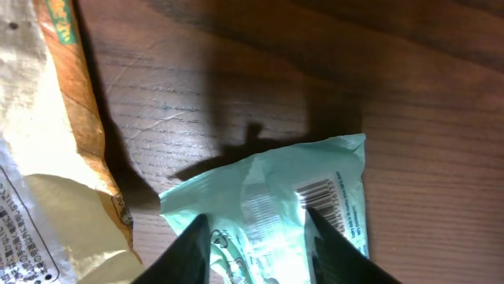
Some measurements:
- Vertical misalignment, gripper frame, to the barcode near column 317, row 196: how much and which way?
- 0.5 in up.
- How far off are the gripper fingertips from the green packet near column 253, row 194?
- Around 0.6 in.
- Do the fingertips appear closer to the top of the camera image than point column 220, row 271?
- Yes.
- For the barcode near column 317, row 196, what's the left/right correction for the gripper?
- 1.0 in to the right.
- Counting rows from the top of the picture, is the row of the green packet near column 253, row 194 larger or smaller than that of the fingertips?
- Smaller.
